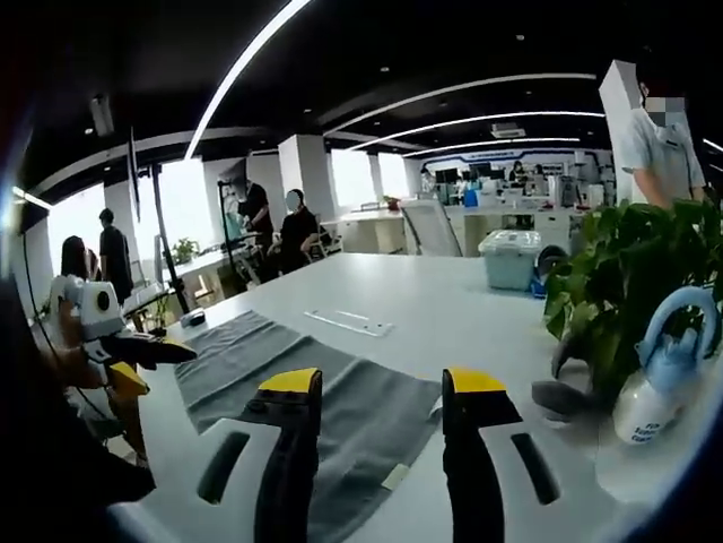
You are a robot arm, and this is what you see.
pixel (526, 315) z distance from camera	0.47 m
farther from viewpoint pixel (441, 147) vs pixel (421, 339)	Pixel (441, 147)
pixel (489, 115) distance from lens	3.91 m
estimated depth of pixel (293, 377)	0.09 m
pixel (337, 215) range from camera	5.17 m
